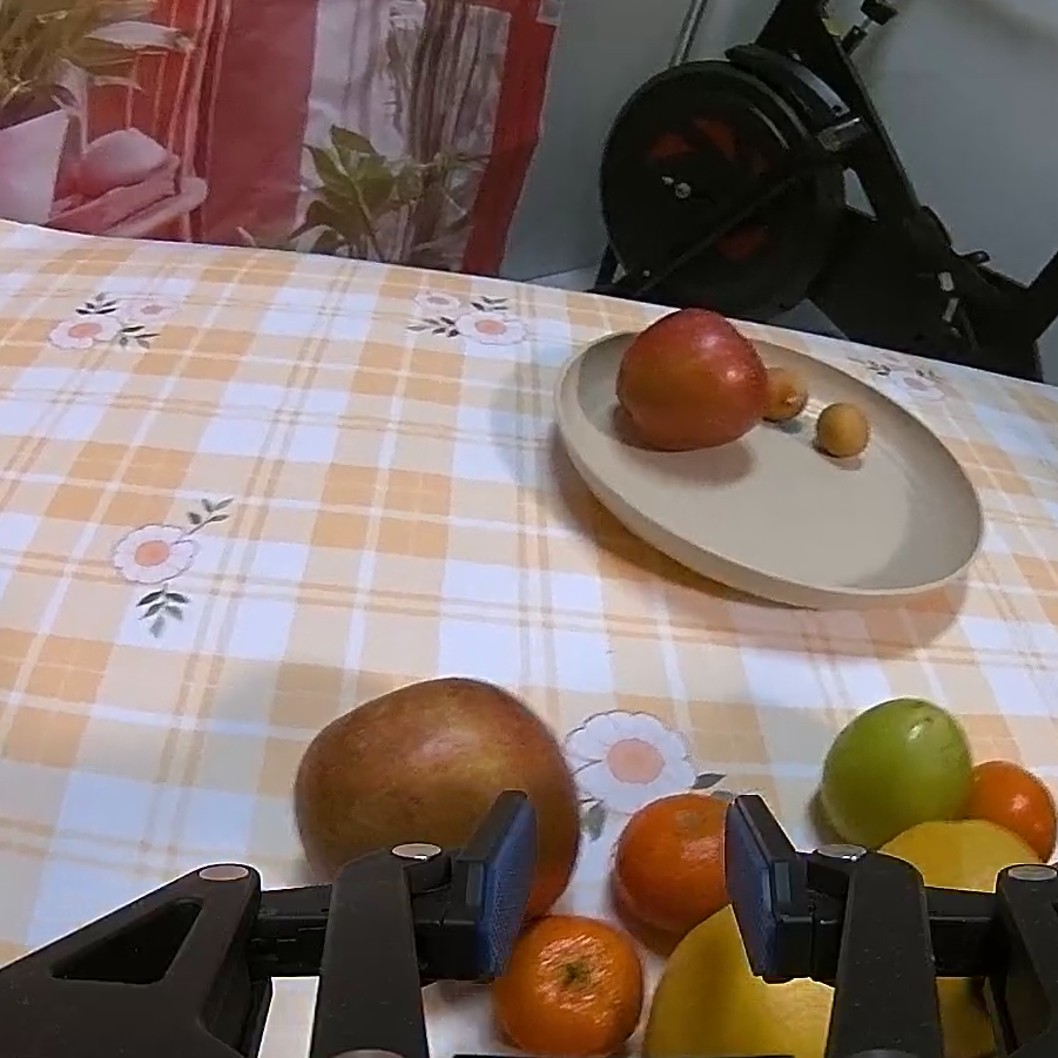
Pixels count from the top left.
> will need to grip the red apple, how wide is it
Roughly 6.1 cm
> Which one is closer to the lens, the exercise bike or the red apple, in this image?
The red apple
> What's the range from the camera to the beige plate?
Roughly 36.9 cm
> How far does the green fruit lie from the point of view of this shot?
Roughly 23.5 cm
